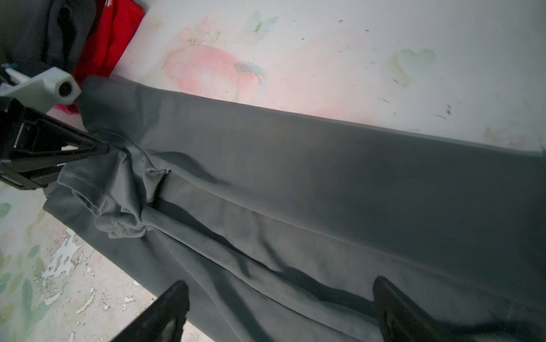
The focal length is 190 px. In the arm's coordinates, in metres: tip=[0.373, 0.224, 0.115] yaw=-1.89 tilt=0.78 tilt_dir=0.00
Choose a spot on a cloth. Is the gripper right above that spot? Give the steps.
Cloth: at (273, 207)
Spot straight below the gripper: (305, 261)
Error right in the picture ≈ -0.030 m
Error up in the picture ≈ 0.048 m
Picture right, in the arm's axes = (cos(yaw), sin(yaw)) = (cos(-1.89), sin(-1.89)) = (-0.314, -0.949)
Picture up, in the arm's axes = (-sin(yaw), cos(yaw)) = (0.949, -0.314)
Move = error right × picture right + error up × picture up = -0.030 × (-0.314, -0.949) + 0.048 × (0.949, -0.314) = (0.055, 0.013) m
Target = tip + move = (0.373, 0.224) + (0.055, 0.013) = (0.428, 0.237) m
Distance to move = √(0.055² + 0.013²) = 0.057 m
Lined up (within 0.02 m)? 0.057 ≥ 0.02, so no
